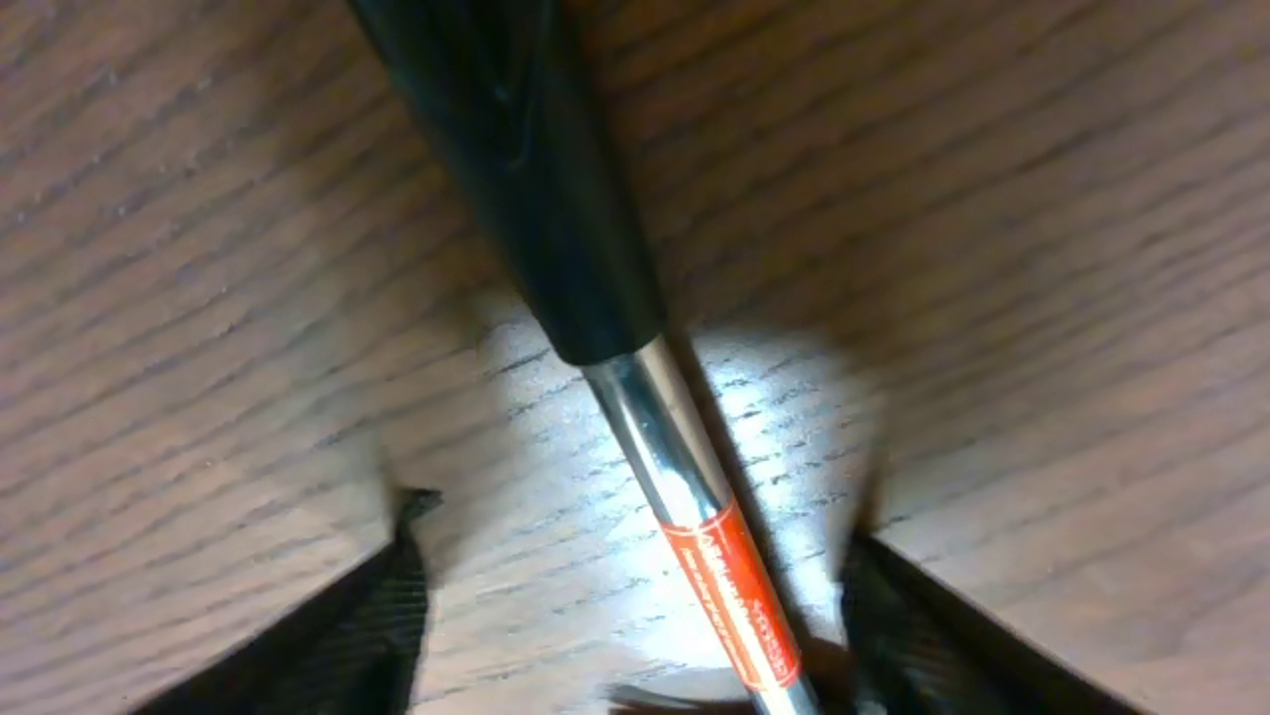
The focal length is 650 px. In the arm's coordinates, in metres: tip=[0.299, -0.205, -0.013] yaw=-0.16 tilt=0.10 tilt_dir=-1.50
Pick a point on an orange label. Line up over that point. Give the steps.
Orange label: pixel (731, 594)
Spot straight below the gripper: (627, 574)
Gap right in the picture ≈ 0.013 m
Gap up in the picture ≈ 0.006 m, after correcting for the viewing angle (in raw pixels, the point is below the landing spot)
Picture right, in the arm's axes = (cos(yaw), sin(yaw)) = (cos(-0.16), sin(-0.16)) = (0.987, -0.159)
Picture up, in the arm's axes = (-sin(yaw), cos(yaw)) = (0.159, 0.987)
Move = gap right · picture right + gap up · picture up = 0.013 · (0.987, -0.159) + 0.006 · (0.159, 0.987) = (0.014, 0.004) m
Goal = tip + move = (0.299, -0.205) + (0.014, 0.004) = (0.313, -0.201) m
Distance to move = √(0.014² + 0.004²) = 0.015 m
Lined up before moving (within 0.02 m)? 0.015 < 0.02, so yes
